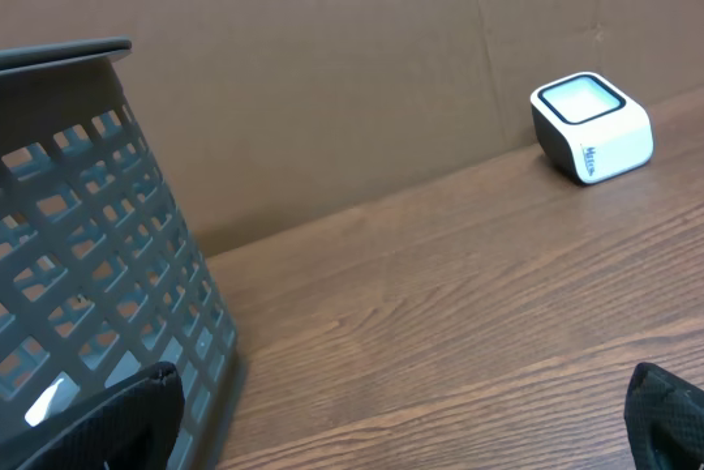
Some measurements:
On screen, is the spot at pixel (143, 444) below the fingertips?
Yes
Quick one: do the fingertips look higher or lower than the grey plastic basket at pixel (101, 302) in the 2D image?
Lower
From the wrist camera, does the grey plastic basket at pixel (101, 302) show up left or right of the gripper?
Left
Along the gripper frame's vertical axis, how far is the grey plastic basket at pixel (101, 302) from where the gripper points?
5.9 centimeters down
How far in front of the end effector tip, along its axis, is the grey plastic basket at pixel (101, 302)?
11.6 centimeters
